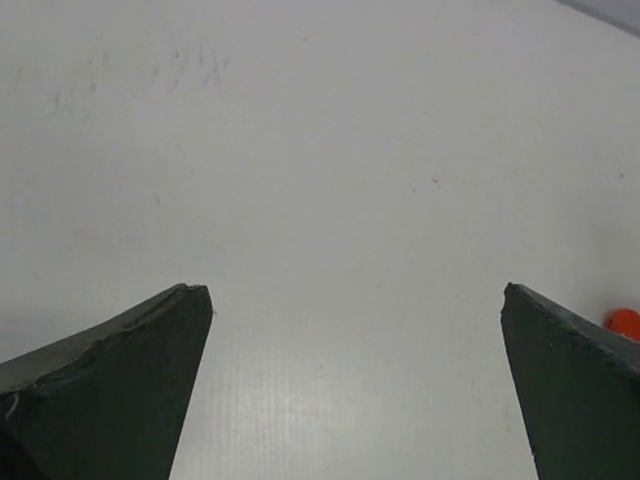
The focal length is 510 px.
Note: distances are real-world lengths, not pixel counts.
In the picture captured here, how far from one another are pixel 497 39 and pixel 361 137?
0.780 ft

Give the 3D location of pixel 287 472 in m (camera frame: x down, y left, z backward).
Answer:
(0.162, 0.023, -0.355)

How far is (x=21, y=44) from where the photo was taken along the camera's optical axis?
14.24 inches

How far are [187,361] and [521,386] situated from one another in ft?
0.287

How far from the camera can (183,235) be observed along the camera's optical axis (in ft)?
1.216

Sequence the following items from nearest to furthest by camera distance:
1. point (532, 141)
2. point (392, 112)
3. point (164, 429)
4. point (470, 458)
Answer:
point (164, 429), point (470, 458), point (392, 112), point (532, 141)

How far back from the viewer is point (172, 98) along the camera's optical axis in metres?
0.394

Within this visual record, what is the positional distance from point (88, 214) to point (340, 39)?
273 millimetres

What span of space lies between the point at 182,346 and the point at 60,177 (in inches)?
10.50

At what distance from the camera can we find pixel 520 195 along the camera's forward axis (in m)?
0.509

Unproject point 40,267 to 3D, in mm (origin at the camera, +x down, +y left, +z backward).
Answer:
(18, 177, -331)

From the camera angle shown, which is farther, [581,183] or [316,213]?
[581,183]

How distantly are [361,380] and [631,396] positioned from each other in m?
0.329

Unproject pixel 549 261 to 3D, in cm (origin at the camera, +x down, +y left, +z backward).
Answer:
(2.2, -23.3, -50.0)

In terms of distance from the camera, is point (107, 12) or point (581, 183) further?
point (581, 183)

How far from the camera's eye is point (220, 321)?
1.196ft

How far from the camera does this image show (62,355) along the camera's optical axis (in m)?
0.092

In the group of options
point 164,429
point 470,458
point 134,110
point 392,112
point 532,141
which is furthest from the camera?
point 532,141

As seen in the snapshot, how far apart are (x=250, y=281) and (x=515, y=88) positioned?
375 millimetres

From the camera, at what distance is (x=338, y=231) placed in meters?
0.419

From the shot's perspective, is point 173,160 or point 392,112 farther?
point 392,112

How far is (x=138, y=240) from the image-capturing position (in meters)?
0.358

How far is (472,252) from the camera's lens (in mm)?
467
